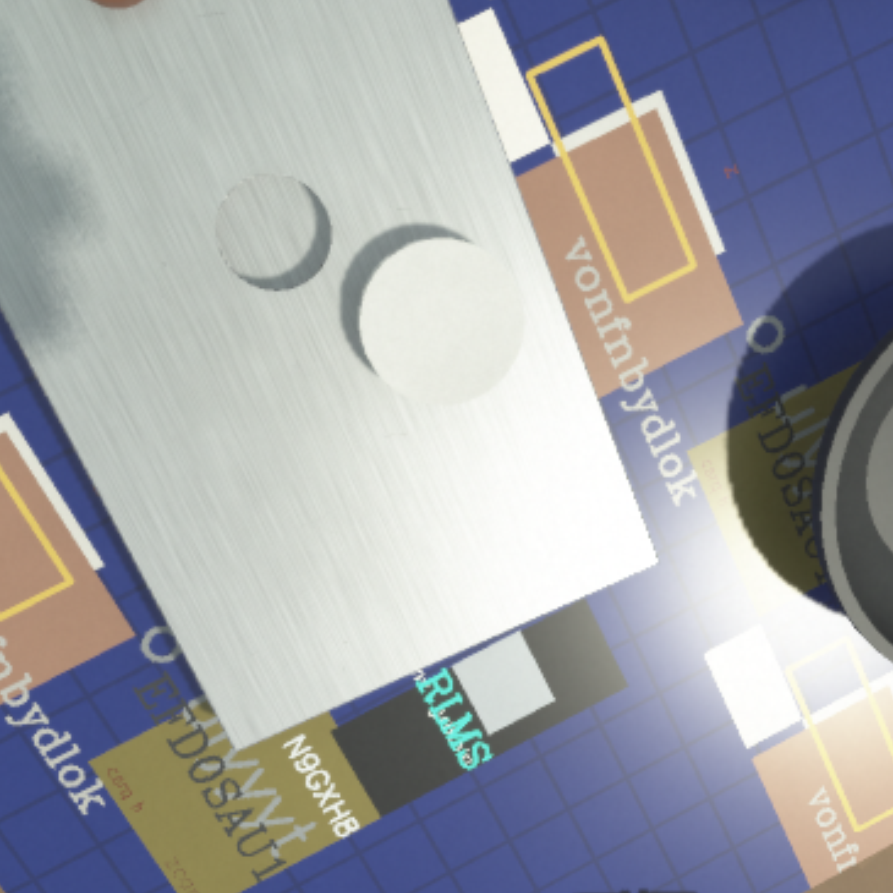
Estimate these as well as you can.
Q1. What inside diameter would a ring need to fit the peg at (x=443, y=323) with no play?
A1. 3.5 cm.

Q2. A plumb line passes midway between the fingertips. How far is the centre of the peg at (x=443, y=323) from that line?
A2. 5.1 cm.

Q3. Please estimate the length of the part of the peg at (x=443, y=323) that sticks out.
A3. 0.7 cm.

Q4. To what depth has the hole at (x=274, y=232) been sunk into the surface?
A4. 0.6 cm.

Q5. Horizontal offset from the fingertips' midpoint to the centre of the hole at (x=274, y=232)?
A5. 7.8 cm.

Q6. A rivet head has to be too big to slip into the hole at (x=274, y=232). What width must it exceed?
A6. 2.4 cm.

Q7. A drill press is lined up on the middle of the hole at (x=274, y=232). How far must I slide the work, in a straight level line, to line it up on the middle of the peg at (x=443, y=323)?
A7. 3.9 cm.

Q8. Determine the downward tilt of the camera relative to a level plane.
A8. 77°.

